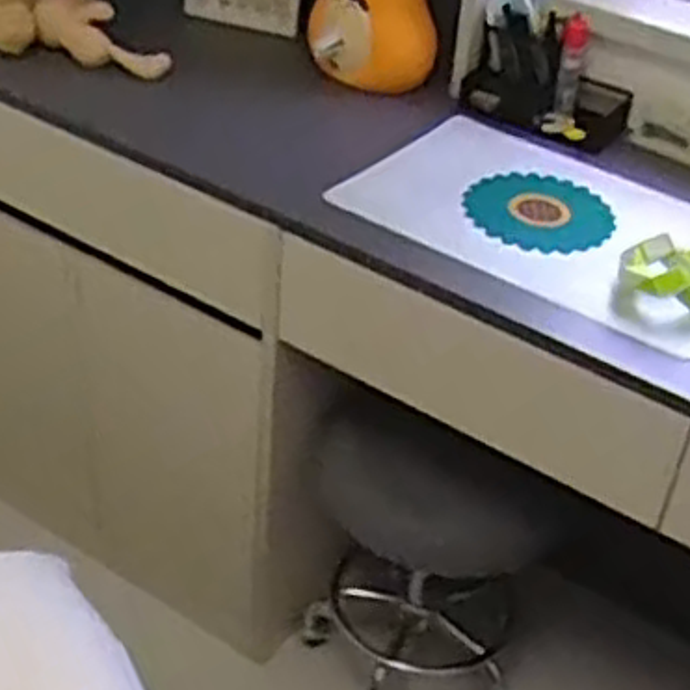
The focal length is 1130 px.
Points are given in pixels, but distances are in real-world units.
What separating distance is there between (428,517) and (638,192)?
18.08 inches

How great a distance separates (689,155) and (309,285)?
1.641ft

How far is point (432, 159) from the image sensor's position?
1.329 m

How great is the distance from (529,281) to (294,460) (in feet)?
1.400

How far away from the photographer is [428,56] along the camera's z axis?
144.7 centimetres

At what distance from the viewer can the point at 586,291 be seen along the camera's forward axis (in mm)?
1138

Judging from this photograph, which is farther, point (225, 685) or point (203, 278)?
point (225, 685)

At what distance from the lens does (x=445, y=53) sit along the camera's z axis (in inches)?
57.16

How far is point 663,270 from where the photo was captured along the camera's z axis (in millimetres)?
1118

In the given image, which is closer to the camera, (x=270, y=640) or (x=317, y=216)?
(x=317, y=216)

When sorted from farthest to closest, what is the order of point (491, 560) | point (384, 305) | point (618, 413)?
point (491, 560), point (384, 305), point (618, 413)

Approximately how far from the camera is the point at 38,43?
1477 millimetres

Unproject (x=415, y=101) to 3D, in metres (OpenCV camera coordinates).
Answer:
(0.089, -0.306, 1.426)

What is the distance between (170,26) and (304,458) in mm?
693

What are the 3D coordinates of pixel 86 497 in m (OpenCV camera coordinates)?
(-0.381, 0.225, 1.688)

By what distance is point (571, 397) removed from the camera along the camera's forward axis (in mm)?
1121

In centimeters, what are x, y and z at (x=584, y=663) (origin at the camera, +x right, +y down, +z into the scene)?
(32.1, 42.6, 149.9)

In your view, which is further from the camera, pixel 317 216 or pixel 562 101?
pixel 562 101

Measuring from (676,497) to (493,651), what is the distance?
0.534 metres

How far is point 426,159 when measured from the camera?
1327 mm

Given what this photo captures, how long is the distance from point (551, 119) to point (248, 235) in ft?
1.429

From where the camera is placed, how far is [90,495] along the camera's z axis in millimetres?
1683

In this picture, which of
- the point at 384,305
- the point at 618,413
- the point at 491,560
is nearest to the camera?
the point at 618,413
